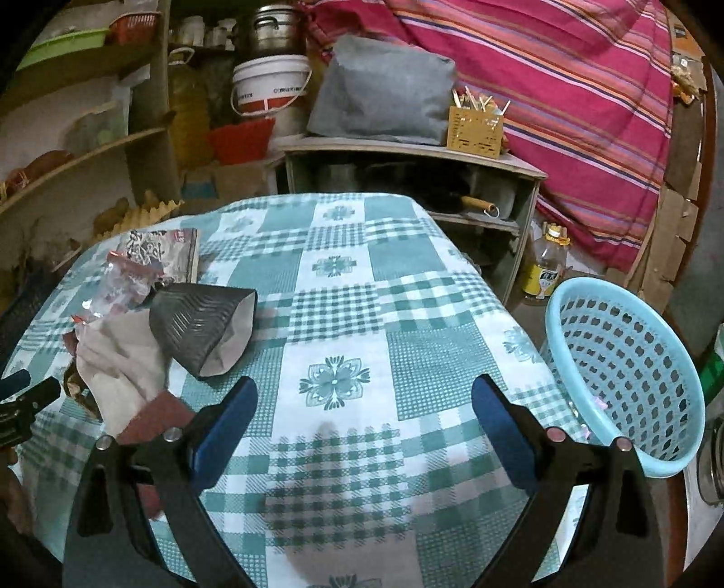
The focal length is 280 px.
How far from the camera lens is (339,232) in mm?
372

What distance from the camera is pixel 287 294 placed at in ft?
0.871

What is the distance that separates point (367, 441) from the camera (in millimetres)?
152

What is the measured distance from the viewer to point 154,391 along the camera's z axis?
0.517 feet

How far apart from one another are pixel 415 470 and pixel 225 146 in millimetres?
893

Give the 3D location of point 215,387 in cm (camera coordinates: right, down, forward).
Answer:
(-10.9, 6.7, 17.7)

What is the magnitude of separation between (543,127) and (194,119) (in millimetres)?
1299

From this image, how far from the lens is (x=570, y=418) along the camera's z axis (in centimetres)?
14.2

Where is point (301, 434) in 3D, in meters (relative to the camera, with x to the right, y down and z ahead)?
(-0.038, 0.085, 0.154)

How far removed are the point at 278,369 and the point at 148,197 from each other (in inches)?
33.04

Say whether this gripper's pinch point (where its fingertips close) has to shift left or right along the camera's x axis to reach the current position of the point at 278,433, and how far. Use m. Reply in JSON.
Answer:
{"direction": "left", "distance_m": 0.054}

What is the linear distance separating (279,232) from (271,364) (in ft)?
0.777

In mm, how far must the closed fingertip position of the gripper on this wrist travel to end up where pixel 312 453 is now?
66

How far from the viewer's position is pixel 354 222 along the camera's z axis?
397 millimetres

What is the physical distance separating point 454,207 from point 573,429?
0.723 metres

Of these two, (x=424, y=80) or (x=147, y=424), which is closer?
(x=147, y=424)

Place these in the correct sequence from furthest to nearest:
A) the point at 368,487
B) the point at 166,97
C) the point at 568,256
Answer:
the point at 568,256 → the point at 166,97 → the point at 368,487

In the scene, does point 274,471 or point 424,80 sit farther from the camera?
point 424,80

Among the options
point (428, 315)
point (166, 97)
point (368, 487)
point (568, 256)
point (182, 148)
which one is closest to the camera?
point (368, 487)

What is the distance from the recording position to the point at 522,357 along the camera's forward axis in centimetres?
19.1

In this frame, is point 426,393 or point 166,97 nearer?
point 426,393

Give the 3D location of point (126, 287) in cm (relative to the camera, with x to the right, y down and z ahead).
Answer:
(-26.3, -1.0, 22.6)

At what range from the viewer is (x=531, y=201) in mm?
662

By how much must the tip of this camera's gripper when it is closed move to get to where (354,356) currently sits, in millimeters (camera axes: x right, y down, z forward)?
(-7, 8, 74)

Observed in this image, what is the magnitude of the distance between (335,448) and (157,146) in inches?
37.53

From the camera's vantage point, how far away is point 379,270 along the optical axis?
296 millimetres

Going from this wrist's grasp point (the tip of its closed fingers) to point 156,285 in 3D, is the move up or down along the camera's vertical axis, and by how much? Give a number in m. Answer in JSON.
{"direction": "up", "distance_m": 0.049}
